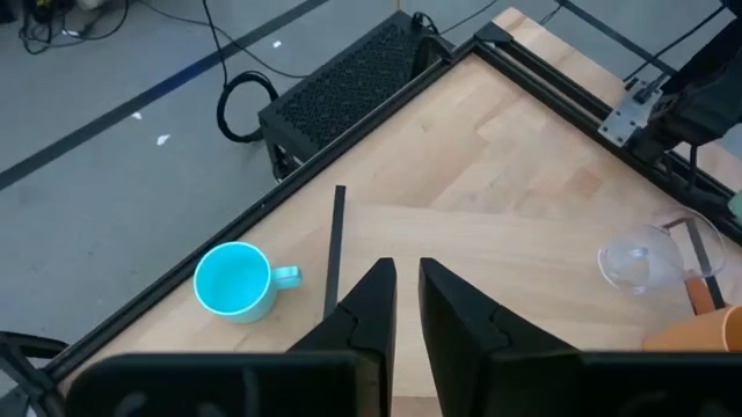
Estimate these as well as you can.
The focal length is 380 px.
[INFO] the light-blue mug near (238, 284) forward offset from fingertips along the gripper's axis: 330 millimeters.
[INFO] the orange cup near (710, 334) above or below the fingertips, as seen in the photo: Below.
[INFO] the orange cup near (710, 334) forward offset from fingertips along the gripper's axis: 162 millimeters.
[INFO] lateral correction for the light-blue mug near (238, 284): Left.
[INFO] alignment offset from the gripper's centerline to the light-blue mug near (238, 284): 189 millimeters to the left, 201 millimeters down.
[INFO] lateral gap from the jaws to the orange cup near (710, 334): 271 millimeters to the right.
